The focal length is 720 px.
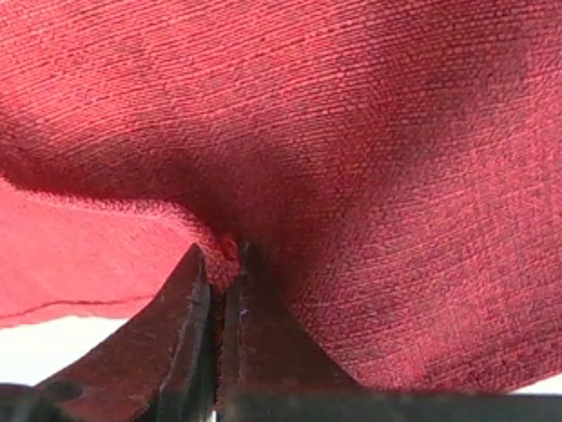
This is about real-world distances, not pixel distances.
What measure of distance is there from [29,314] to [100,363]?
17.7 cm

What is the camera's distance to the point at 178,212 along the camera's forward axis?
152 millimetres

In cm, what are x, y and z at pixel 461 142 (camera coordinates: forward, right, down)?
(13.0, 3.2, -1.3)

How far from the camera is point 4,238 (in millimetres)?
211

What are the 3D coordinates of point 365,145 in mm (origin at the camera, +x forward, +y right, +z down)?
(134, 16, -12)

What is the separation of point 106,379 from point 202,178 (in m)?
0.07

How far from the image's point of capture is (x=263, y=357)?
0.09 metres

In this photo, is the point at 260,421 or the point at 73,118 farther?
the point at 73,118

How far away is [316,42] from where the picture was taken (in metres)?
0.12

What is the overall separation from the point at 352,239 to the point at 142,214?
46 mm

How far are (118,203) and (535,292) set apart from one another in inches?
3.60

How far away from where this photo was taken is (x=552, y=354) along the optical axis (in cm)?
16.6

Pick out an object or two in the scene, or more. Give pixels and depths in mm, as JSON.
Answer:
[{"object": "napkin", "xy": [381, 13], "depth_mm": 118}]

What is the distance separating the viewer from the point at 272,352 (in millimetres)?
89

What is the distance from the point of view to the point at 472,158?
132mm

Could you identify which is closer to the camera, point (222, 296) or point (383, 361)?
point (222, 296)

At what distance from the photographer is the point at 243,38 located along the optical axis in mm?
125

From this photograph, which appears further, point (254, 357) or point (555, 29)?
point (555, 29)
